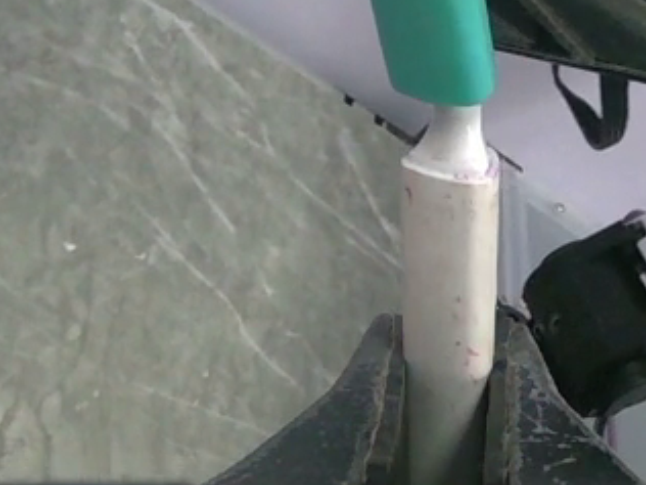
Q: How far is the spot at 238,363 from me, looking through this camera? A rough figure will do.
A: Depth: 466 mm.
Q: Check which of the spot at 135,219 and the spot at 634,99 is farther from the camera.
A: The spot at 634,99 is deeper.
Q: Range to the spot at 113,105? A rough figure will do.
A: Close to 534 mm.
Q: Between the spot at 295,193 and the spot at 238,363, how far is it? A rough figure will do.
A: My estimate is 148 mm.
